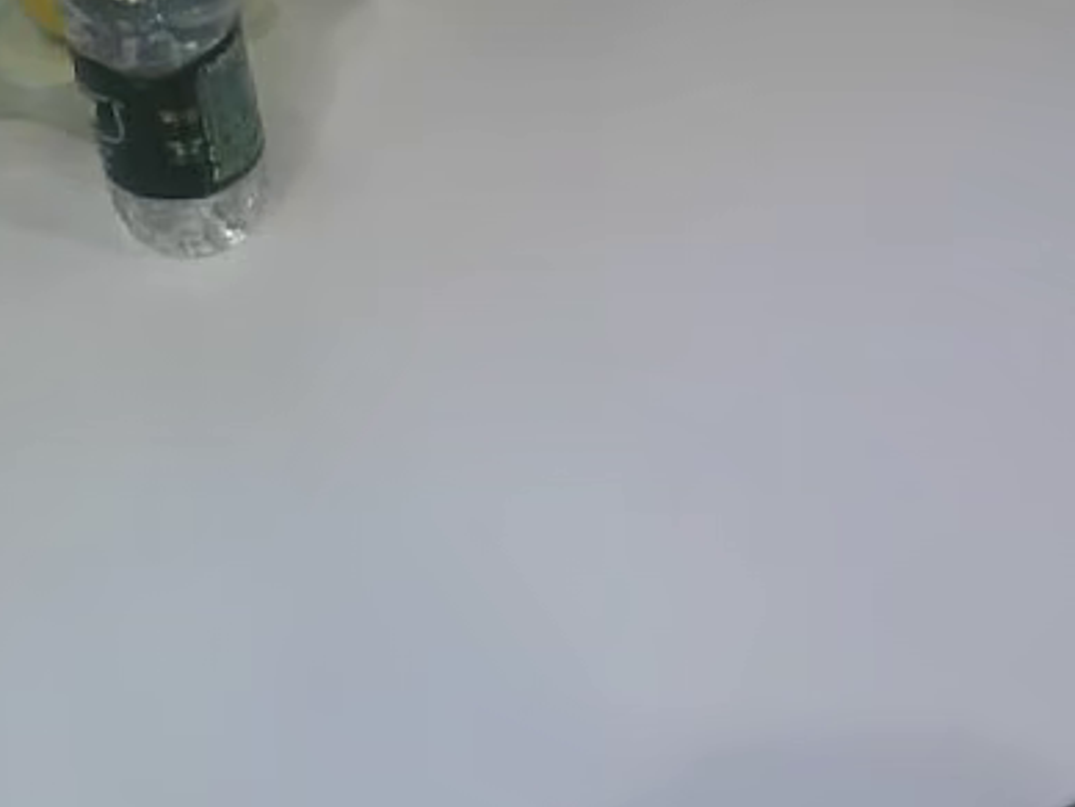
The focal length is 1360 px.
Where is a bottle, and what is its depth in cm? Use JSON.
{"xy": [161, 59], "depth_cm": 44.5}
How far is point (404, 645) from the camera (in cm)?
40.7
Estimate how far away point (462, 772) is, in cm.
38.2
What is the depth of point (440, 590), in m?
0.418
